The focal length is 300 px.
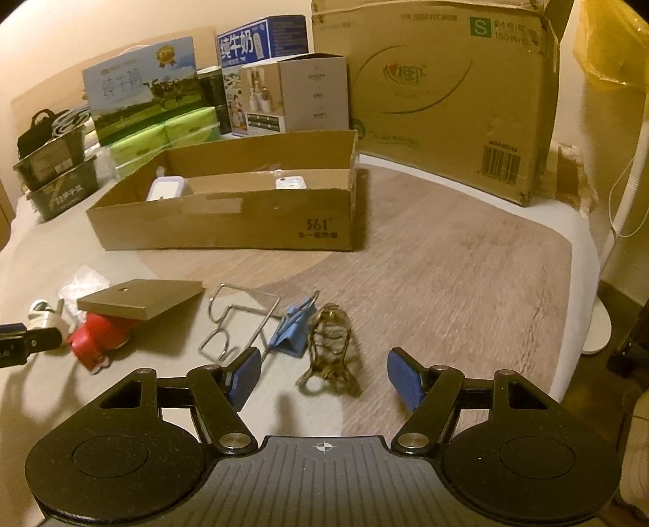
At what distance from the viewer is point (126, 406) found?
0.226 feet

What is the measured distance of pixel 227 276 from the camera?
0.898 feet

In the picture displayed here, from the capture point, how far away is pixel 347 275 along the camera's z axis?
26.4 cm

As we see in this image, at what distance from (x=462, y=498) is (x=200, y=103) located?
2.601 feet

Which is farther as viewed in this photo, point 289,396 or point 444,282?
point 444,282

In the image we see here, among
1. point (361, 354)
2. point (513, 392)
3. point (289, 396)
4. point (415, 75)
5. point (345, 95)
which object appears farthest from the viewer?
point (345, 95)

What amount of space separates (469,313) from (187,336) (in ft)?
0.740

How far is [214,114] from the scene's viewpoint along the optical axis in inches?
23.14

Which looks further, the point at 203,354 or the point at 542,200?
the point at 542,200

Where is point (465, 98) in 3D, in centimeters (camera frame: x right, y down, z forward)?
(18.5, -23.7, 31.2)

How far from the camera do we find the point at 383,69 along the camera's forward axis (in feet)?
1.204

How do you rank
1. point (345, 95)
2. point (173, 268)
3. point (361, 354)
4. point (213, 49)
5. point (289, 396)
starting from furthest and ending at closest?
1. point (213, 49)
2. point (345, 95)
3. point (173, 268)
4. point (361, 354)
5. point (289, 396)

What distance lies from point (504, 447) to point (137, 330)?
0.271m

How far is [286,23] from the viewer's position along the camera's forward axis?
406mm

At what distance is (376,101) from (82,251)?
19.89 inches

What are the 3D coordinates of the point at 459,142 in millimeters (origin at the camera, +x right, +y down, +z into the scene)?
(187, -192, 358)

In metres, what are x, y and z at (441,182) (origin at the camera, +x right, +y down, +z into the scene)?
(0.169, -0.142, 0.399)

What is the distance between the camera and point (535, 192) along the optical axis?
14.39 inches

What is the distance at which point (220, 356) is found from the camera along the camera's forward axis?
207 millimetres

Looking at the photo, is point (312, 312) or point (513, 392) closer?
point (513, 392)

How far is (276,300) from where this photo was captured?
0.812ft

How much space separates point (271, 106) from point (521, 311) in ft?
1.372

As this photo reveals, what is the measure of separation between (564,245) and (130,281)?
1.540 ft
